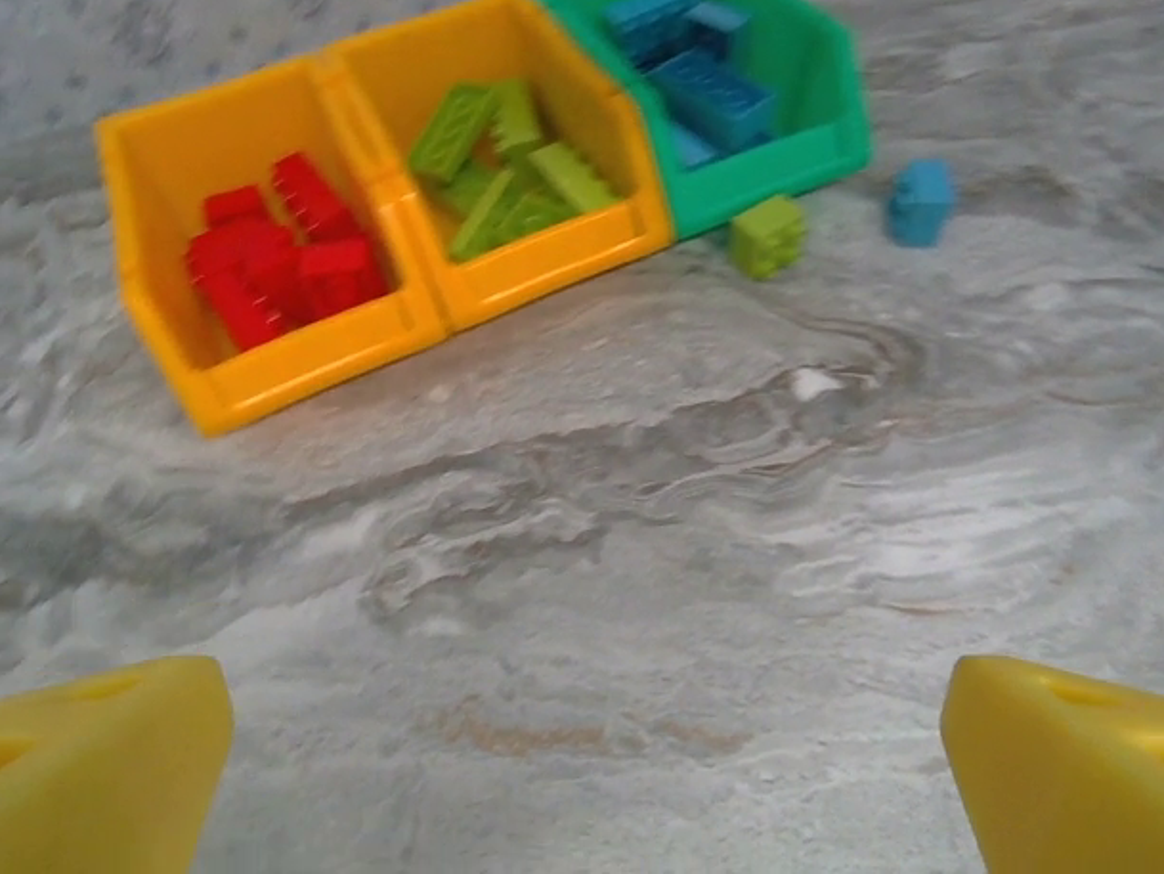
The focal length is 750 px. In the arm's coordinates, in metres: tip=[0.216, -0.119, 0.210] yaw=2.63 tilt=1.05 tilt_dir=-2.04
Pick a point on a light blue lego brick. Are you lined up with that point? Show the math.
Light blue lego brick: at (719, 27)
Spot straight below the gripper: (627, 846)
Error right in the picture ≈ 0.067 m
Error up in the picture ≈ 0.384 m
Picture right, in the arm's axes = (cos(yaw), sin(yaw)) = (cos(2.63), sin(2.63)) = (-0.872, 0.490)
Picture up, in the arm's axes = (-sin(yaw), cos(yaw)) = (-0.490, -0.872)
Move = error right * picture right + error up * picture up = 0.067 * (-0.872, 0.490) + 0.384 * (-0.490, -0.872) = (-0.247, -0.302) m
New position = tip + move = (0.216, -0.119) + (-0.247, -0.302) = (-0.031, -0.421) m
Length of the move = sqrt((-0.247)^2 + (-0.302)^2) = 0.390 m
Lined up (within 0.02 m)? 0.390 >= 0.02, so no
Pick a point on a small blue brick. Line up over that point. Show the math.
Small blue brick: at (710, 98)
Spot straight below the gripper: (627, 846)
Error right in the picture ≈ 0.060 m
Error up in the picture ≈ 0.349 m
Picture right, in the arm's axes = (cos(yaw), sin(yaw)) = (cos(2.63), sin(2.63)) = (-0.872, 0.490)
Picture up, in the arm's axes = (-sin(yaw), cos(yaw)) = (-0.490, -0.872)
Move = error right * picture right + error up * picture up = 0.060 * (-0.872, 0.490) + 0.349 * (-0.490, -0.872) = (-0.223, -0.275) m
New position = tip + move = (0.216, -0.119) + (-0.223, -0.275) = (-0.007, -0.394) m
Length of the move = sqrt((-0.223)^2 + (-0.275)^2) = 0.354 m
Already lined up (within 0.02 m)? 0.354 >= 0.02, so no
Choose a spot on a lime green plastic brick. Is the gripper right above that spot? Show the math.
Lime green plastic brick: at (463, 113)
Spot straight below the gripper: (627, 846)
Error right in the picture ≈ -0.079 m
Error up in the picture ≈ 0.362 m
Picture right, in the arm's axes = (cos(yaw), sin(yaw)) = (cos(2.63), sin(2.63)) = (-0.872, 0.490)
Picture up, in the arm's axes = (-sin(yaw), cos(yaw)) = (-0.490, -0.872)
Move = error right * picture right + error up * picture up = -0.079 * (-0.872, 0.490) + 0.362 * (-0.490, -0.872) = (-0.108, -0.354) m
New position = tip + move = (0.216, -0.119) + (-0.108, -0.354) = (0.108, -0.473) m
Length of the move = sqrt((-0.108)^2 + (-0.354)^2) = 0.370 m
Lined up (within 0.02 m)? 0.370 >= 0.02, so no
